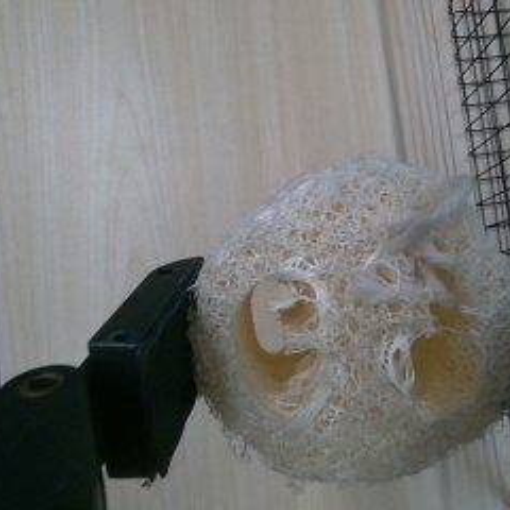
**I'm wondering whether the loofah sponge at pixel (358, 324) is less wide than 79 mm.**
yes

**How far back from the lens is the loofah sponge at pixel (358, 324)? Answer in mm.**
72 mm

